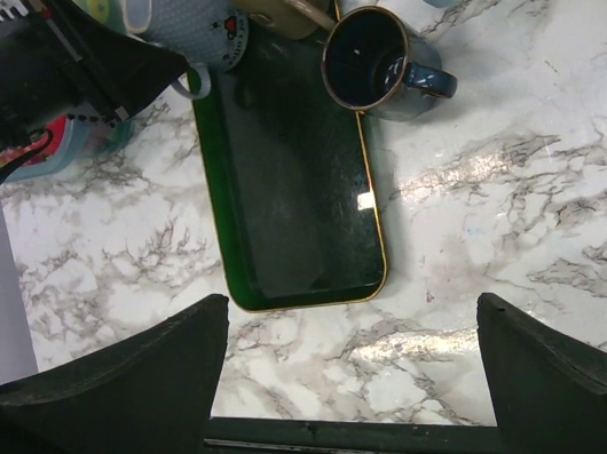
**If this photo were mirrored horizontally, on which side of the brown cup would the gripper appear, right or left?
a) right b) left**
b

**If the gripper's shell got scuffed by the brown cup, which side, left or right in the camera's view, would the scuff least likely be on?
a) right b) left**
a

